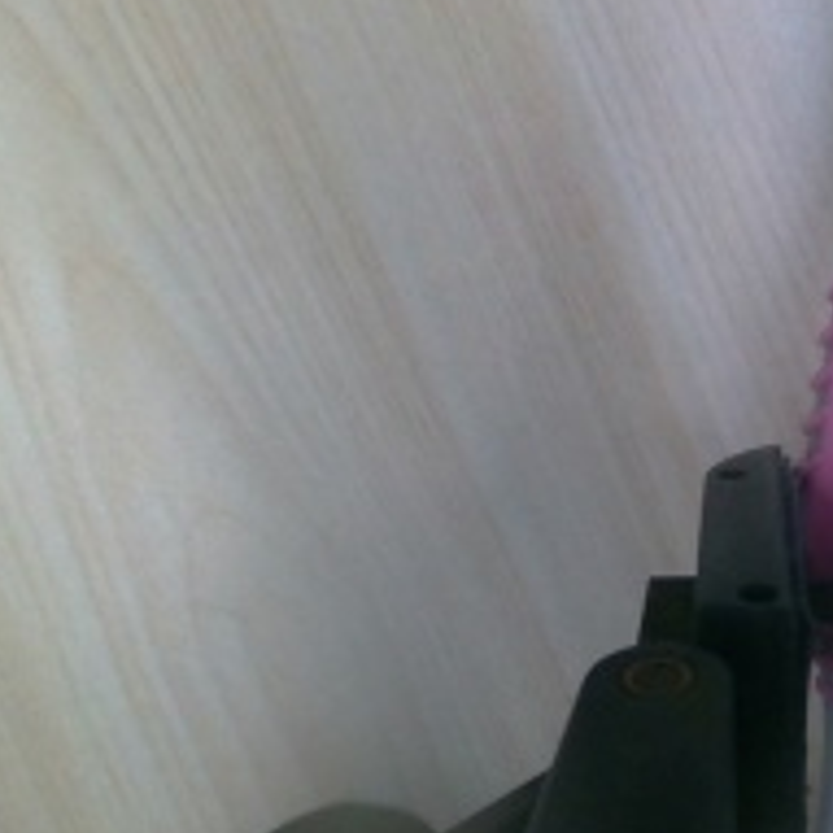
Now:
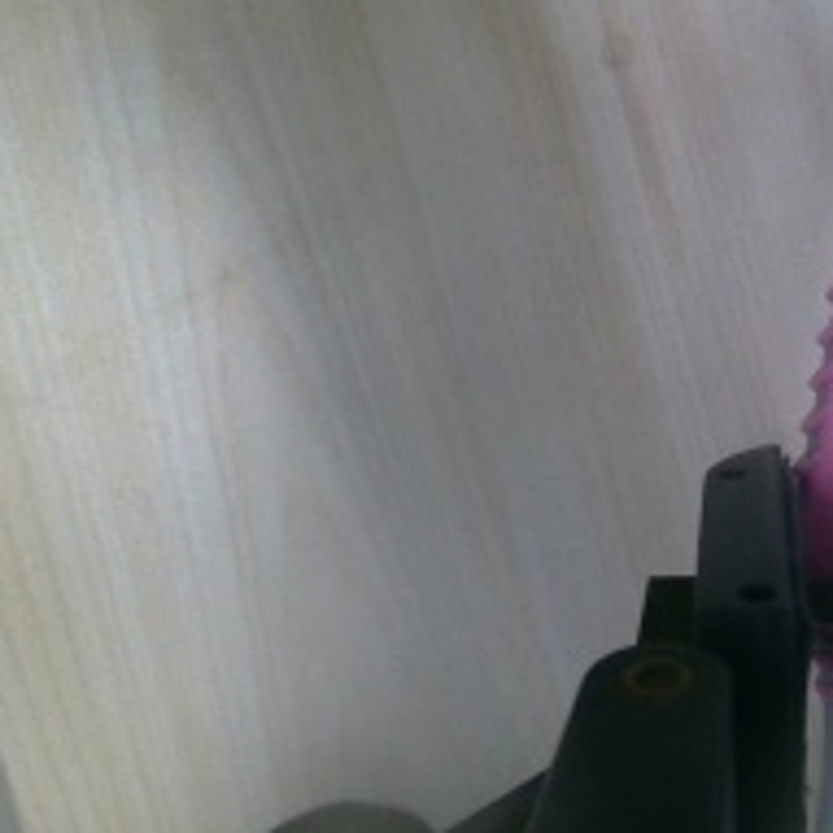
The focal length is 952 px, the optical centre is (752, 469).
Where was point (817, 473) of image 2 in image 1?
on the gripper
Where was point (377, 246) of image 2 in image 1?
out of view
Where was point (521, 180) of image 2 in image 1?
out of view
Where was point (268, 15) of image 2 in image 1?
out of view
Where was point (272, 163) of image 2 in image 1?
out of view
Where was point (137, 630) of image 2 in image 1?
out of view
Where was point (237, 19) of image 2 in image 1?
out of view
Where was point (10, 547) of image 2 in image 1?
out of view
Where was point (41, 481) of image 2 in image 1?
out of view
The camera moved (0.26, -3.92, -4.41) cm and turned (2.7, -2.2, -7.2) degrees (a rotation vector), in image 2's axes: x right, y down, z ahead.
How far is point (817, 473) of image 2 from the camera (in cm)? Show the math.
Same point in image 1: it moves with the camera, so can't triangulate
Estimated depth ≈ 9.6 cm
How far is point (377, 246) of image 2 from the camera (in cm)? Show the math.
Same point in image 1: out of view, so can't triangulate
Estimated depth ≈ 17.2 cm
